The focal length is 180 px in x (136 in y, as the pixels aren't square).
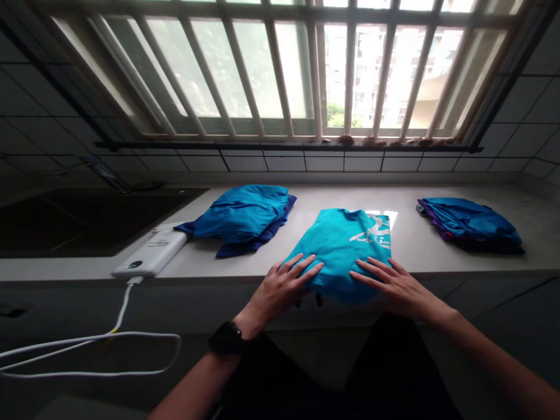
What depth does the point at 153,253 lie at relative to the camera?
1.584 ft

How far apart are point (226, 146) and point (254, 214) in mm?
429

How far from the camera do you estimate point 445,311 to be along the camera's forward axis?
21.4cm

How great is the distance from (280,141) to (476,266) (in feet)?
2.46

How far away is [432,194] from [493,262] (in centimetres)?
38.4

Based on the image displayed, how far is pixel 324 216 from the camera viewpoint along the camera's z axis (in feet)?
1.62

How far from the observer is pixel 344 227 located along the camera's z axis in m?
0.44

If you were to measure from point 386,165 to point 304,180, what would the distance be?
343mm

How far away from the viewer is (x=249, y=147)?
737mm

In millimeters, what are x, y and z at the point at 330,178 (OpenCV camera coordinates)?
(205, -176, 745)

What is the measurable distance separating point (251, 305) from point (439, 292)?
490 millimetres

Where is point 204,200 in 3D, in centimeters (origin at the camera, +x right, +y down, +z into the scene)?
(-22.9, -3.9, 72.7)

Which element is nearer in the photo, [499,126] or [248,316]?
[248,316]

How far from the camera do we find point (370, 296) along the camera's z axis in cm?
30.1

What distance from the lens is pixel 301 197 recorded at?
26.78 inches

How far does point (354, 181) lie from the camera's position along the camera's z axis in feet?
2.36

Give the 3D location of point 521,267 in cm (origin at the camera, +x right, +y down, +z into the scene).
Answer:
(48.4, 15.7, 23.4)

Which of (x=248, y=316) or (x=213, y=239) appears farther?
(x=213, y=239)

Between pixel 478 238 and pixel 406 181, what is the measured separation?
448mm

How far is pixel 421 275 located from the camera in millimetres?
307
